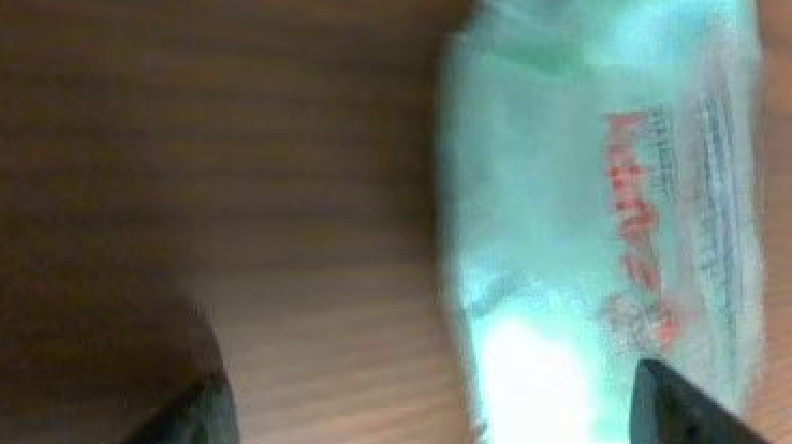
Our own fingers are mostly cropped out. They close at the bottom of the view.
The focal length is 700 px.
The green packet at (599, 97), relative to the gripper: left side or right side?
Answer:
Right.
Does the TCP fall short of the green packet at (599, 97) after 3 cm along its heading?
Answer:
Yes.
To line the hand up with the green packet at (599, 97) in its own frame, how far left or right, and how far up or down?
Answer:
Right: 3.1 cm, then up: 3.3 cm.
